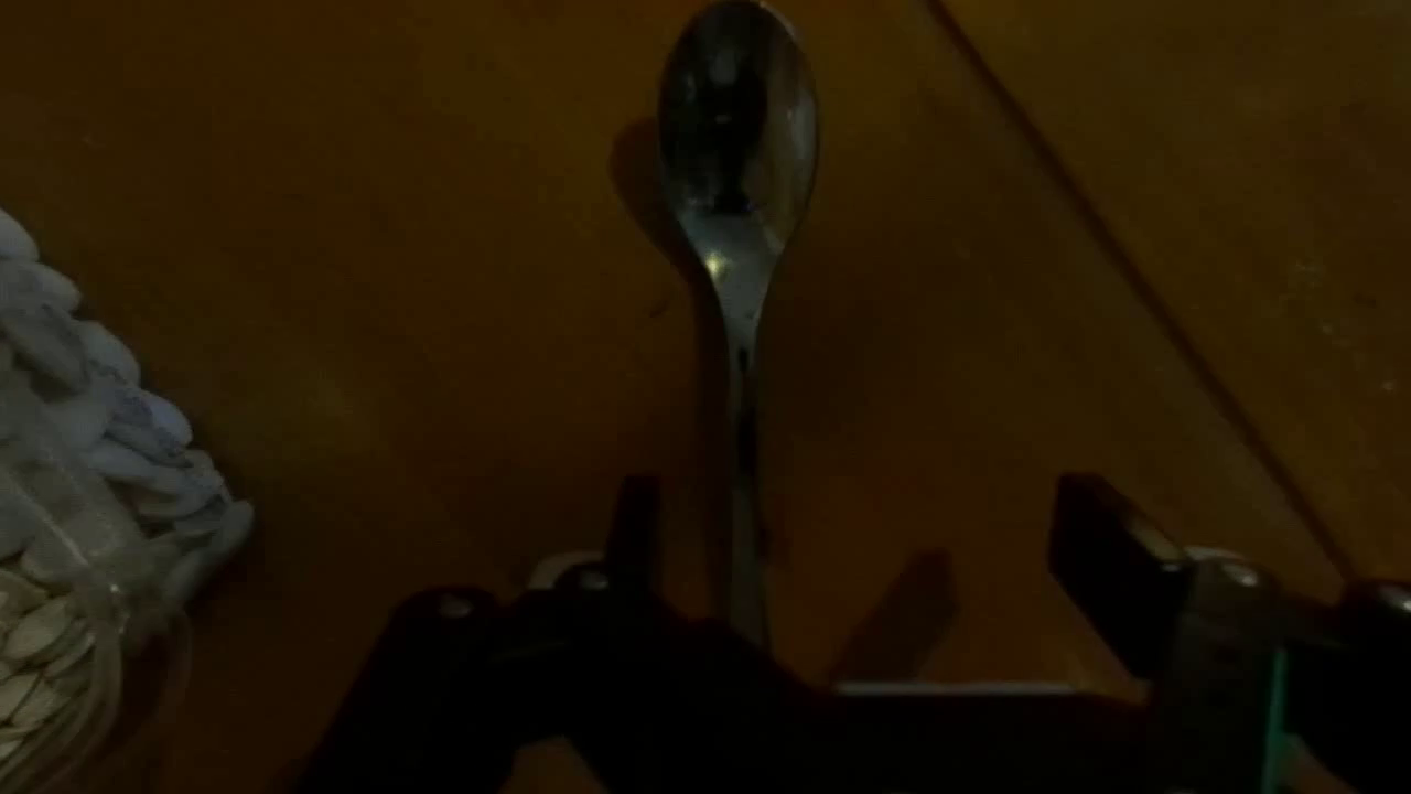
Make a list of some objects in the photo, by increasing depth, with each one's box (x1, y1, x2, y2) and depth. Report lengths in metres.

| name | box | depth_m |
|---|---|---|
| metal spoon | [657, 1, 818, 646] | 0.161 |
| clear plastic container | [0, 372, 190, 794] | 0.163 |

